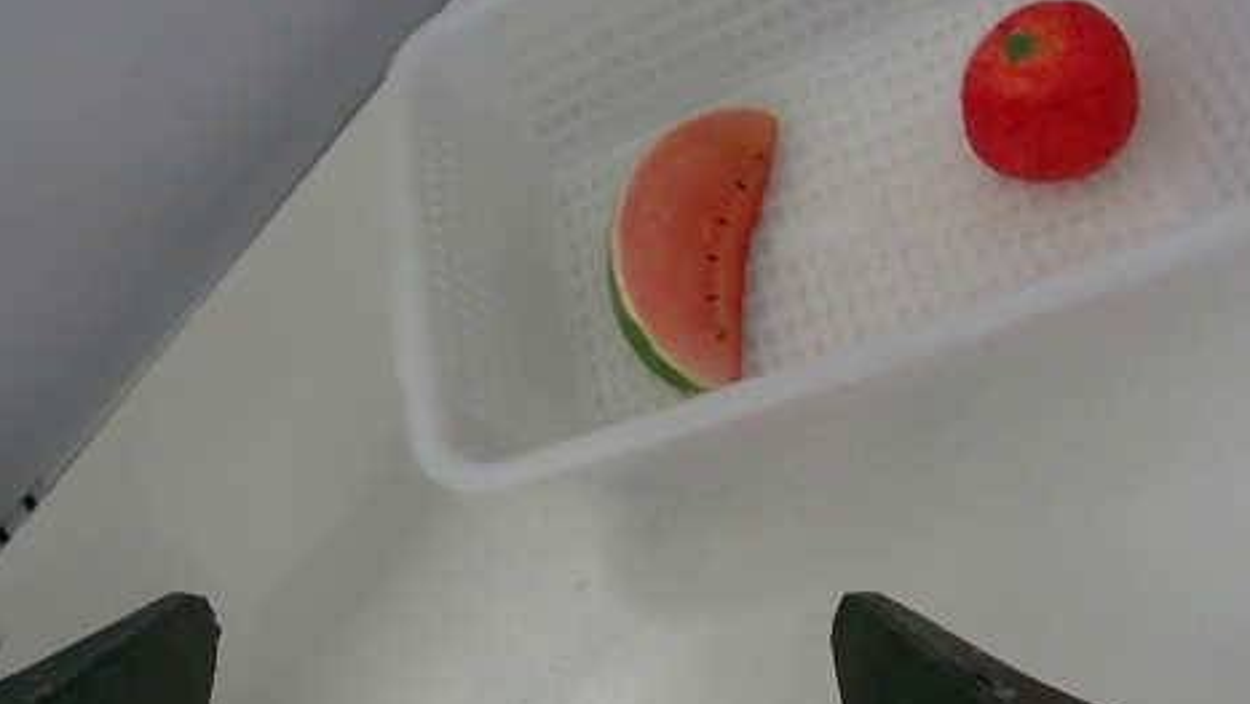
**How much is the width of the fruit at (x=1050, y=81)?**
Around 0.063 m, I'd say.

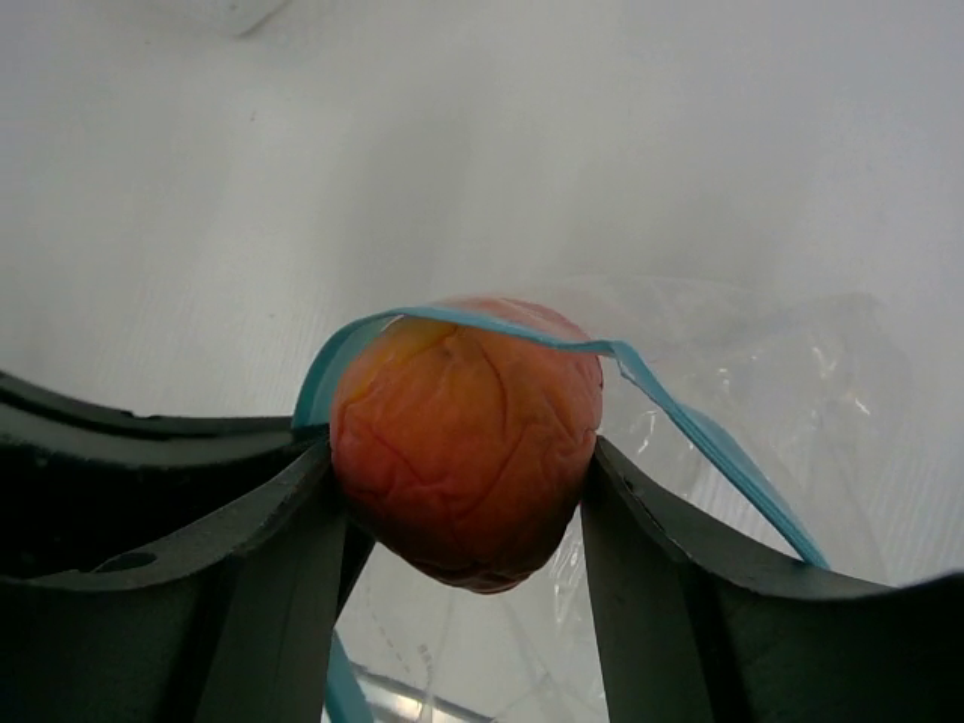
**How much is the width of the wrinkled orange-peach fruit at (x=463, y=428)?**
Around 0.051 m, I'd say.

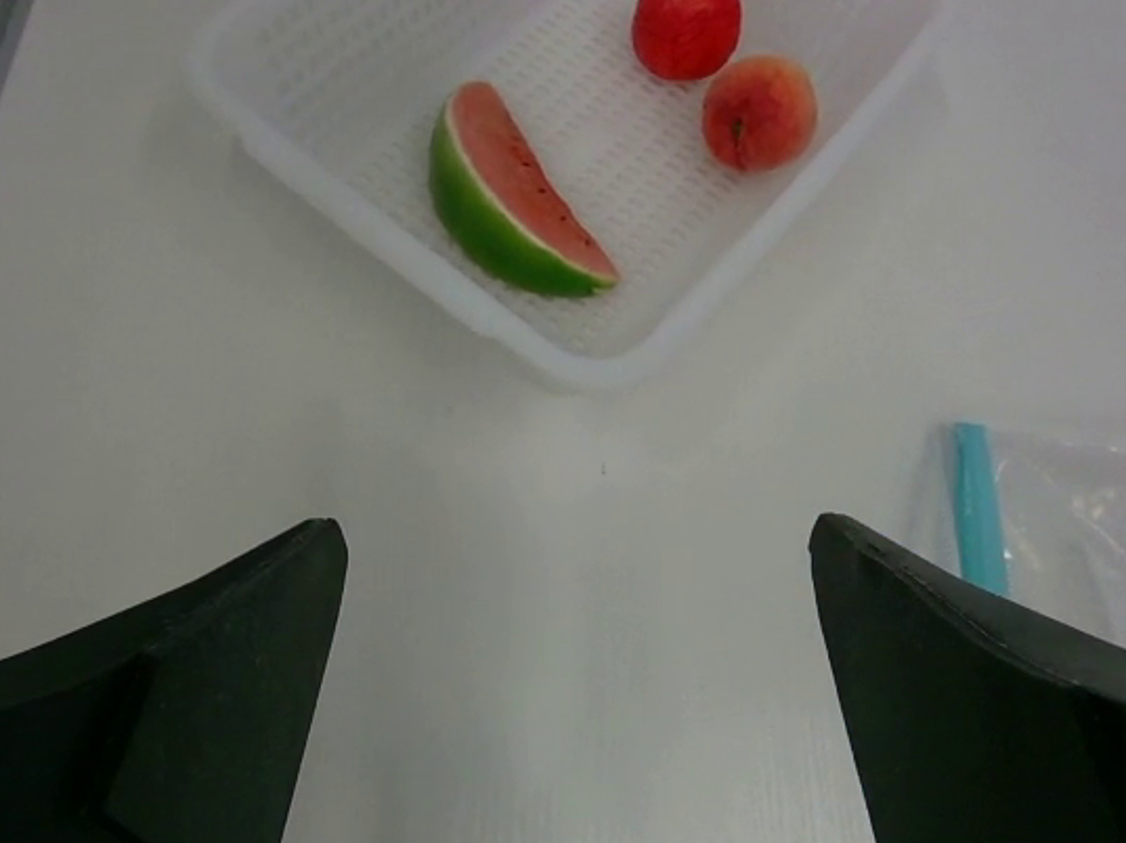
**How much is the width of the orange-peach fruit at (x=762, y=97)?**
Around 0.062 m, I'd say.

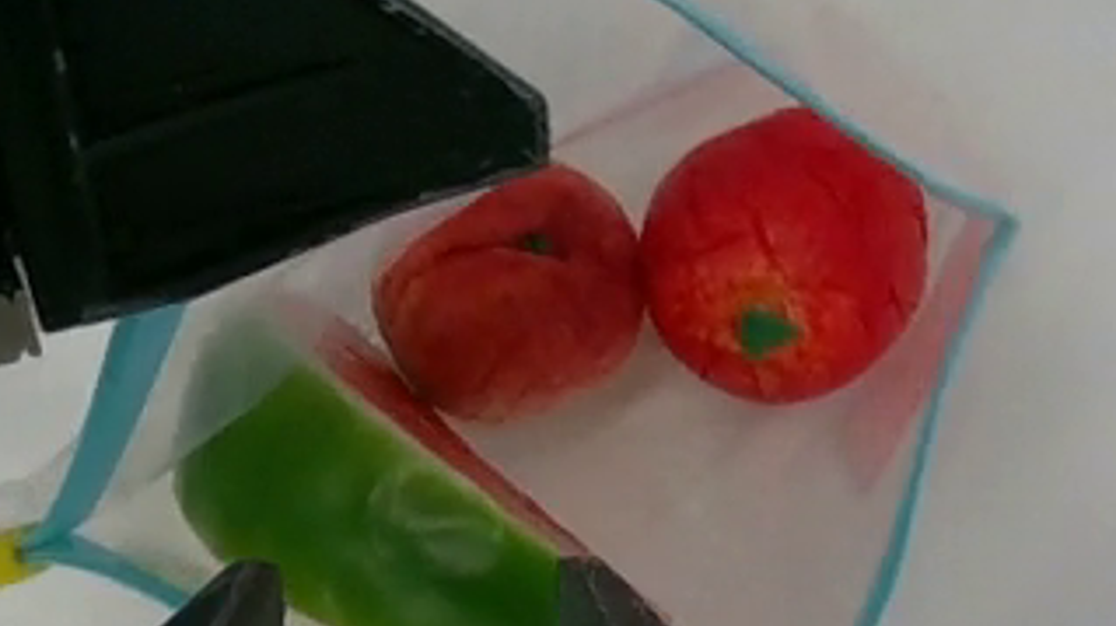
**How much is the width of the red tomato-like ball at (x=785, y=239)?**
Around 0.063 m, I'd say.

